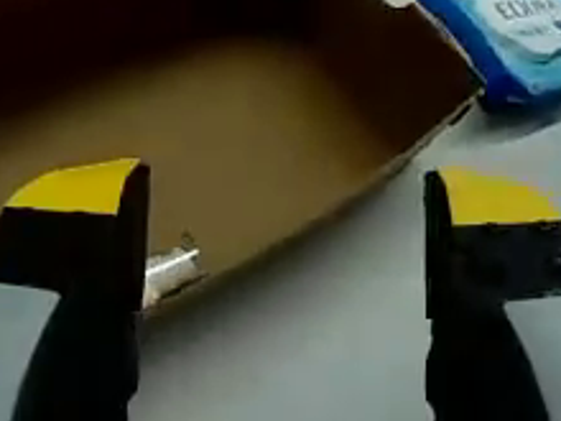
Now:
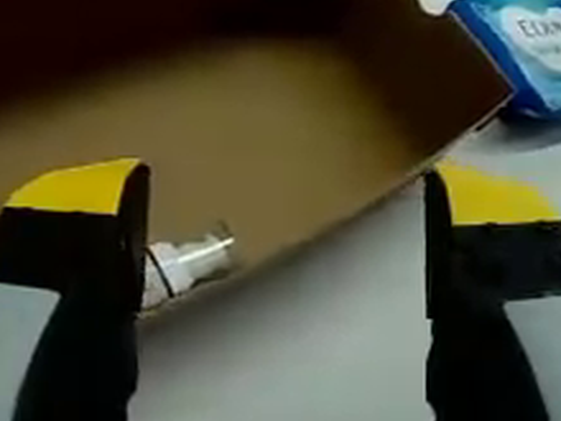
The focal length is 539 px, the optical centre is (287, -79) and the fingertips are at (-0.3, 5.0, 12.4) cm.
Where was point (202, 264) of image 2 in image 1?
[167, 277]
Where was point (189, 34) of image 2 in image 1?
[153, 41]
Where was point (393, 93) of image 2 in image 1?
[358, 89]
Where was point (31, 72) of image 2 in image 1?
out of view
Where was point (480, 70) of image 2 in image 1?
[448, 60]
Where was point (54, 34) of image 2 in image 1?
[12, 53]
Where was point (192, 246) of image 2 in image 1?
[161, 258]
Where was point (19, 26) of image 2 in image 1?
out of view
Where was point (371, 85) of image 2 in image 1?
[337, 82]
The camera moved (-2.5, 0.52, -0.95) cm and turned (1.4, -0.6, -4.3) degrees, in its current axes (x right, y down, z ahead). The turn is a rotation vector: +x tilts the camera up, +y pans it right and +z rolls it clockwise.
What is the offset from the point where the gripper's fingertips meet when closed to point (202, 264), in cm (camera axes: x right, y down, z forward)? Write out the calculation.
Same point in image 1: (167, 277)
Lens distortion: too large to triangulate
Depth by eye ≈ 20.7 cm
Right of the camera ≈ -3.9 cm
Down from the camera ≈ 15.6 cm
Offset = (right, down, depth) − fingertips = (-3.9, 15.6, 20.7) − (-0.3, 5.0, 12.4) = (-3.6, 10.6, 8.3) cm
Is that point where the fingertips would close? no
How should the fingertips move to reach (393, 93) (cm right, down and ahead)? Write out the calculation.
Same point in image 1: (358, 89)
Lens distortion: too large to triangulate
Depth by eye ≈ 32.8 cm
Right of the camera ≈ 6.8 cm
Down from the camera ≈ 11.0 cm
Offset = (right, down, depth) − fingertips = (6.8, 11.0, 32.8) − (-0.3, 5.0, 12.4) = (7.1, 6.0, 20.4) cm
Is that point where the fingertips would close? no
